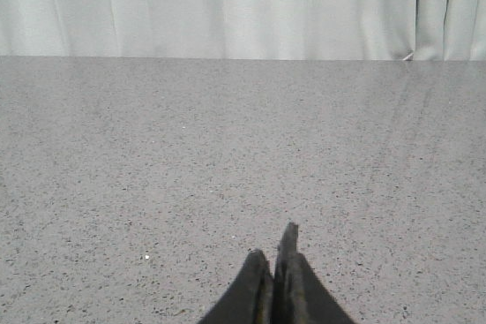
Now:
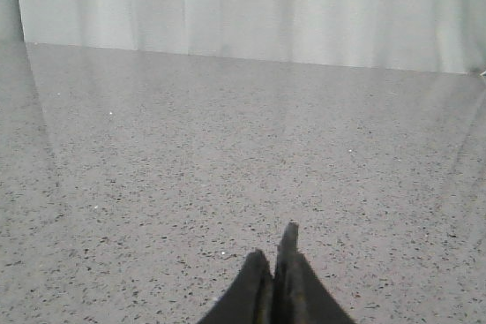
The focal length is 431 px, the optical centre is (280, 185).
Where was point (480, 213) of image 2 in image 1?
[383, 235]
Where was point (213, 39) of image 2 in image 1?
[145, 40]
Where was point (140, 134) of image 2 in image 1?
[86, 176]
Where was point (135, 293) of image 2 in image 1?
out of view
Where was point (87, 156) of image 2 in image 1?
[39, 211]
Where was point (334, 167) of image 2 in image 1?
[266, 197]
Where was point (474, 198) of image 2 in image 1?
[380, 219]
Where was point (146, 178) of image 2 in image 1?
[98, 232]
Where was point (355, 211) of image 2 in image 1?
hidden
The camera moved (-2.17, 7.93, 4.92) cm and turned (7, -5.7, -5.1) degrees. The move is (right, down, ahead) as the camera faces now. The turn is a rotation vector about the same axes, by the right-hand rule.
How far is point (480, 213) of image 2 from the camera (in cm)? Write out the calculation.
In image 1: (383, 235)
Lens distortion: small
Without the rotation = (383, 235) rotated by (-7, 5.7, 5.1) degrees = (425, 303)
Disparity in y = 303 - 213 = 90 px
Pixels from centre = 303 - 185 = 118 px
Depth = (focal length * move down - pixels from centre * move ahead) / disparity = (431 * 7.93 - 118 * 4.92) / 90 = (3417.83 - 580.56) / 90 = 2837.27 / 90 = 31.5 cm
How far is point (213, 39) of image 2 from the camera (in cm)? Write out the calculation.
In image 1: (145, 40)
Lens distortion: small
Without the rotation = (145, 40) rotated by (-7, 5.7, 5.1) degrees = (205, 90)
Disparity in y = 90 - 39 = 51 px
Pixels from centre = 90 - 185 = -95 px
Depth = (focal length * move down - pixels from centre * move ahead) / disparity = (431 * 7.93 - (-95) * 4.92) / 51 = (3417.83 - (-467.4)) / 51 = 3885.23 / 51 = 76.2 cm
